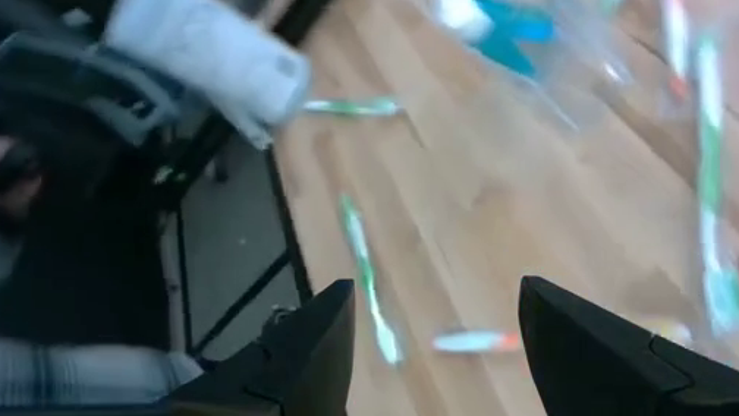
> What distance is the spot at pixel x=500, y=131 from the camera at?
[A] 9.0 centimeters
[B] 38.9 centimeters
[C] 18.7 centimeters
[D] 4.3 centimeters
[B]
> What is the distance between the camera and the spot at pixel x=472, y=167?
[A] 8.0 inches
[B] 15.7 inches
[B]
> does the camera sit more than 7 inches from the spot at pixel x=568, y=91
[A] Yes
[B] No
[A]
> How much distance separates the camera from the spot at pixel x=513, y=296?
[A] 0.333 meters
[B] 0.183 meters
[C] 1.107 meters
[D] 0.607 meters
[A]
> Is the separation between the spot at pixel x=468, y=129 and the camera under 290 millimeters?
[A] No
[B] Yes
[A]
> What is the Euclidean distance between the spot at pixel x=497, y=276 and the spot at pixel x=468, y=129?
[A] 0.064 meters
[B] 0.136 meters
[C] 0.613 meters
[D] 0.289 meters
[B]
